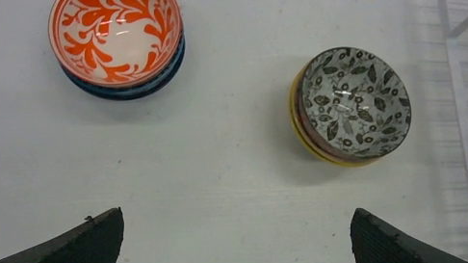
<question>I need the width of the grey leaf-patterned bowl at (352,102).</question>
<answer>Approx. 4.6 in</answer>
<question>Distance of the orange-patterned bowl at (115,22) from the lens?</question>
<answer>Approx. 14.6 in</answer>
